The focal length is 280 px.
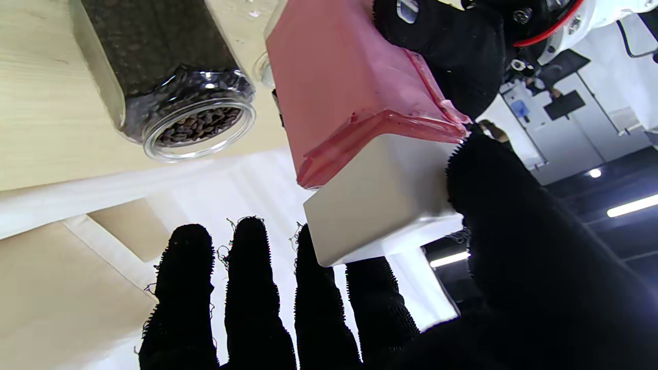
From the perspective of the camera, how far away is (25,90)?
10.77 inches

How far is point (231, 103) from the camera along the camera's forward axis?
0.221 m

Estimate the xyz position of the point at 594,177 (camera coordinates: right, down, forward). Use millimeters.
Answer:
(3557, -101, 3642)

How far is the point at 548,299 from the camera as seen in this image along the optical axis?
53mm

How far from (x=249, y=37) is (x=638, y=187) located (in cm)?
478.1

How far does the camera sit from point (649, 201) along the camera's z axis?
3.101 m

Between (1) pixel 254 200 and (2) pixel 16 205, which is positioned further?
(1) pixel 254 200

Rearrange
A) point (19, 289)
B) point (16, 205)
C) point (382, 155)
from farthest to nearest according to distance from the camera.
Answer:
1. point (16, 205)
2. point (19, 289)
3. point (382, 155)

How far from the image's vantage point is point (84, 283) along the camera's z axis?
400 millimetres

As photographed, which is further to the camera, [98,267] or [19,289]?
[98,267]

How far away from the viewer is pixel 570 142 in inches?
137.74

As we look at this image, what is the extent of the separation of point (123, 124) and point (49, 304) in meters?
0.329

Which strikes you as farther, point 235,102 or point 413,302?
point 413,302

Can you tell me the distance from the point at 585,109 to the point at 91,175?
177.70 inches

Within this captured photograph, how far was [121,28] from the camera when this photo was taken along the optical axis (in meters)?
0.197

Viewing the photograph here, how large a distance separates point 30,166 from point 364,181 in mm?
504

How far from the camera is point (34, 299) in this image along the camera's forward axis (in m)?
0.357

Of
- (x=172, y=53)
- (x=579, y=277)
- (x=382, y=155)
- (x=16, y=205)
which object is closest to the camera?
(x=579, y=277)

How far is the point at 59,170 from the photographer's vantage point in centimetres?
42.1

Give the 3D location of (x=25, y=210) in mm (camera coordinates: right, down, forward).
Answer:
(-435, 38, 402)

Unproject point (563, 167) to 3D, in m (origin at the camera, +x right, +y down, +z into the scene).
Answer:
(3.166, -0.225, 3.682)

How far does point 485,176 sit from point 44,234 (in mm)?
562

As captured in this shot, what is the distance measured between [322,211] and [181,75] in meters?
0.158
